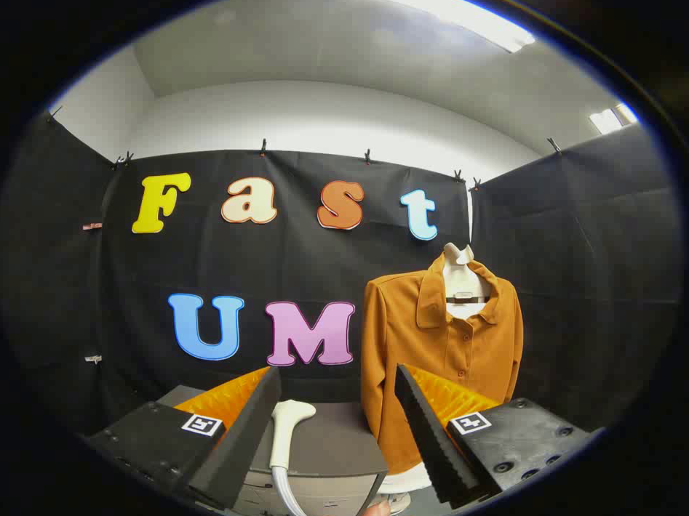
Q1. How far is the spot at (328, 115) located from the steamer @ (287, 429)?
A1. 62.5 inches

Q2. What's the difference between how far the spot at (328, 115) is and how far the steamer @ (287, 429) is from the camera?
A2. 29.9 inches

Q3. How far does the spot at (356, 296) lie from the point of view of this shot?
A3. 38.8 inches

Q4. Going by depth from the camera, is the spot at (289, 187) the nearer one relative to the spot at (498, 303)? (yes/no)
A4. no

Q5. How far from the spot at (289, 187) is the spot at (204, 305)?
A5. 26.3 inches

